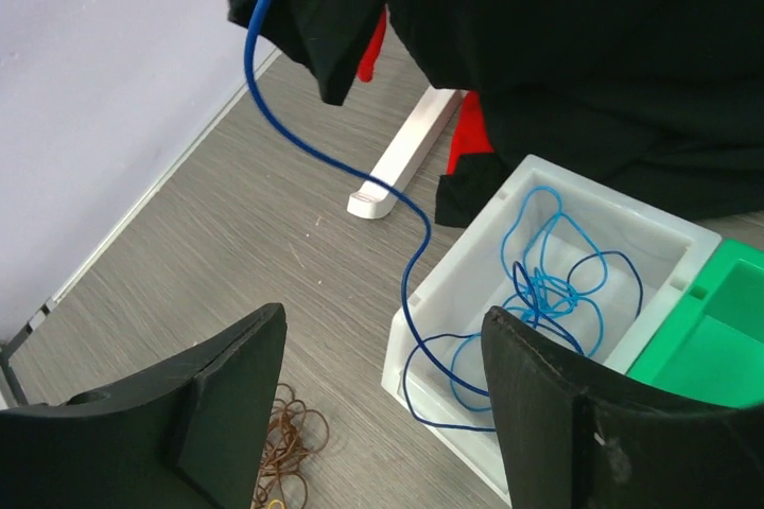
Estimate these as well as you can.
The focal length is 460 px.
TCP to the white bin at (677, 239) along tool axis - 0.084 m
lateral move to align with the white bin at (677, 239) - 0.159 m right
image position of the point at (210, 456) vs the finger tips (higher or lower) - lower
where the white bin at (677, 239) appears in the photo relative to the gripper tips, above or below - above
